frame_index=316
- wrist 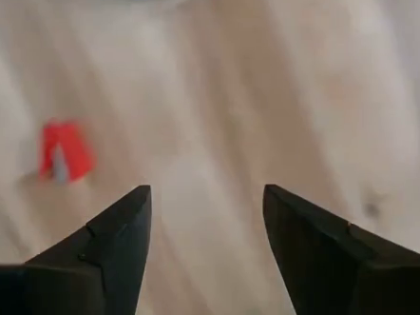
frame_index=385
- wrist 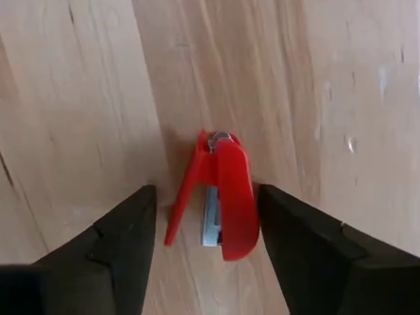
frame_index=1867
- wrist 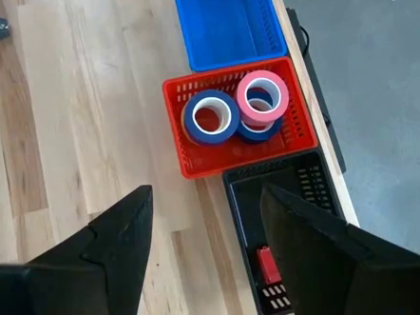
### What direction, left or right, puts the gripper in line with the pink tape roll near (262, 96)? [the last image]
right

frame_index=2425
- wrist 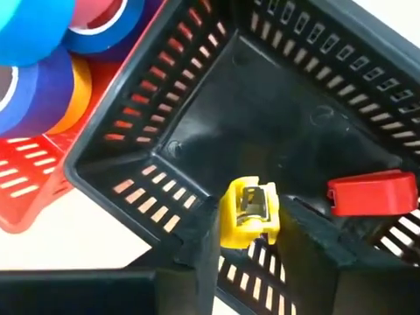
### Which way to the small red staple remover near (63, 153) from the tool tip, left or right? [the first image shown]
left

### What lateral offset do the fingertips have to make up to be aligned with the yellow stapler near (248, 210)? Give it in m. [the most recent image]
left: 0.002

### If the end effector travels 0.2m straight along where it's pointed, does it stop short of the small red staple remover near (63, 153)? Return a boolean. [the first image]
false

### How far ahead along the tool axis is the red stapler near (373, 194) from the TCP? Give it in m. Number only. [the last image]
0.023

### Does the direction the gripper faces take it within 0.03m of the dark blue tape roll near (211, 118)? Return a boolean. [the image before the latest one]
false

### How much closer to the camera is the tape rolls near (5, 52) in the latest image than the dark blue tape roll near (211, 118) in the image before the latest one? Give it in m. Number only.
0.286

